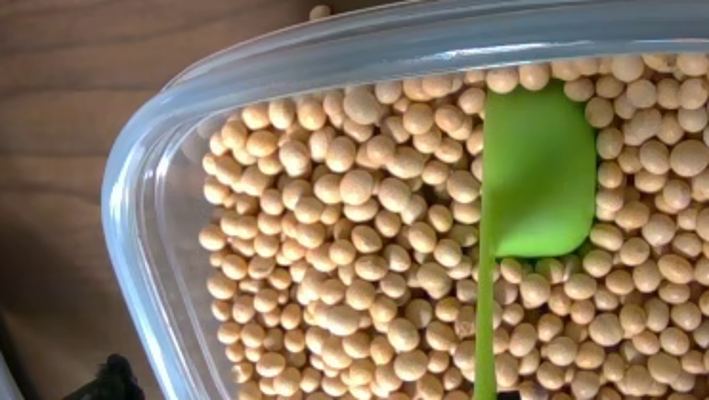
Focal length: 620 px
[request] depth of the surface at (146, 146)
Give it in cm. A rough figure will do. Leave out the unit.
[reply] 13
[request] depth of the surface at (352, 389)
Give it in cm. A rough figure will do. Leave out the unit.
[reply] 16
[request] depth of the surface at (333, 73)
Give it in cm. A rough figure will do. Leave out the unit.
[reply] 11
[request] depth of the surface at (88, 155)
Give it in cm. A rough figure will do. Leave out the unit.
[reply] 24
